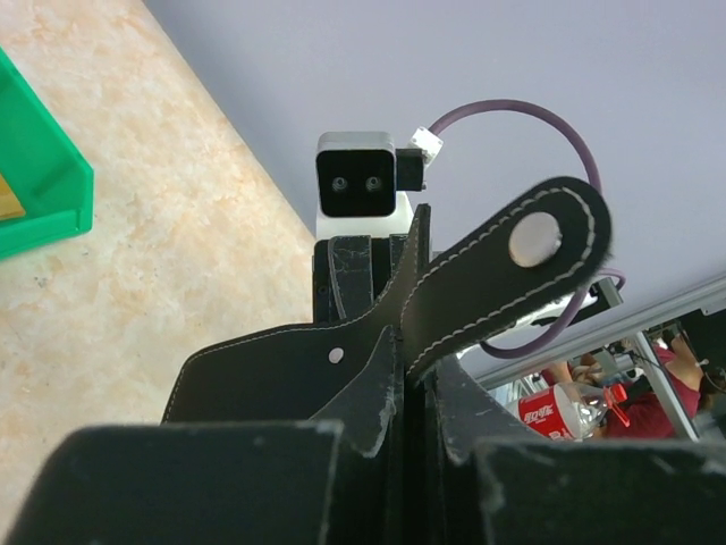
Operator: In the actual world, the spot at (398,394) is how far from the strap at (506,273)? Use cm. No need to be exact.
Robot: 3
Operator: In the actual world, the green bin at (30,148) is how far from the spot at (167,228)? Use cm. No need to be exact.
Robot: 17
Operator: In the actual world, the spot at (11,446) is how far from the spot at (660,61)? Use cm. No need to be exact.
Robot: 89
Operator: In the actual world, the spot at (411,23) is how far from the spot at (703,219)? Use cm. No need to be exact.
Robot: 57
